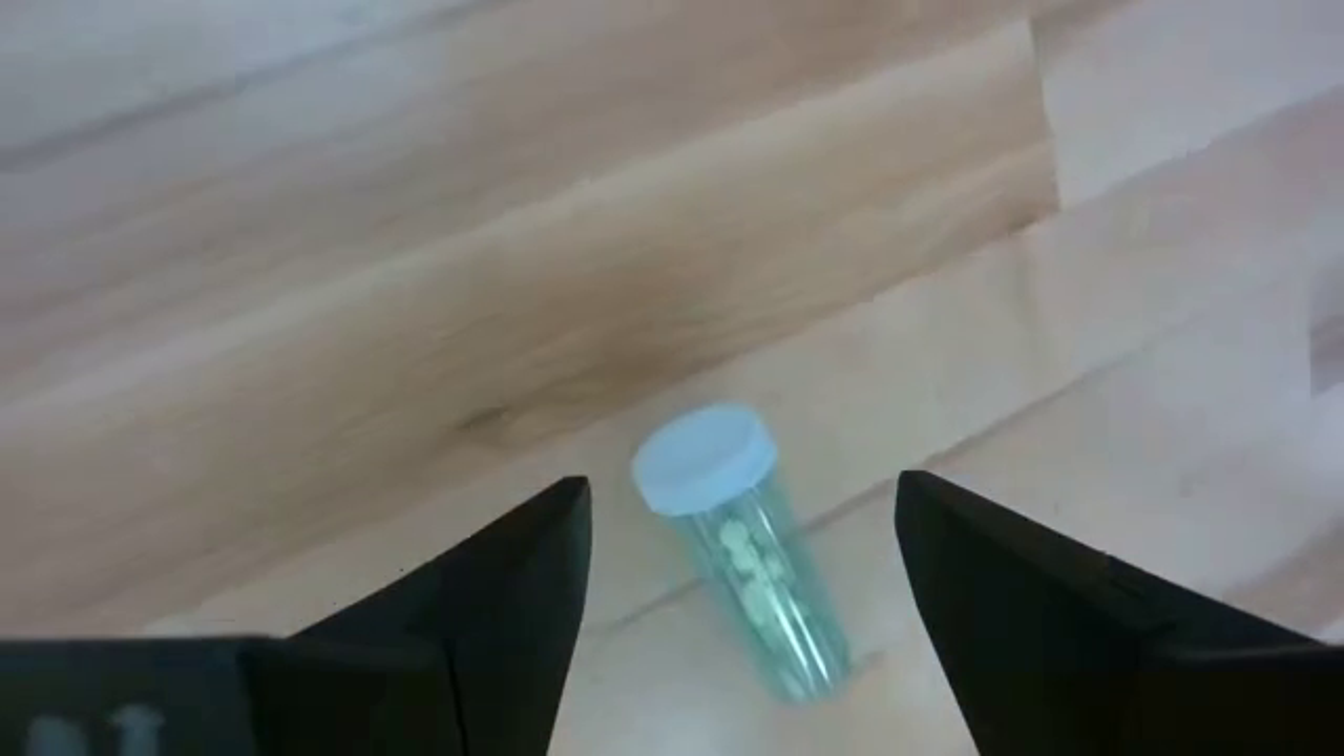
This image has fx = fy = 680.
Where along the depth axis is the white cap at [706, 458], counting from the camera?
About 5.8 in.
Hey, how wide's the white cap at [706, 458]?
About 0.8 in.
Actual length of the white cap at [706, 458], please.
About 1.2 in.
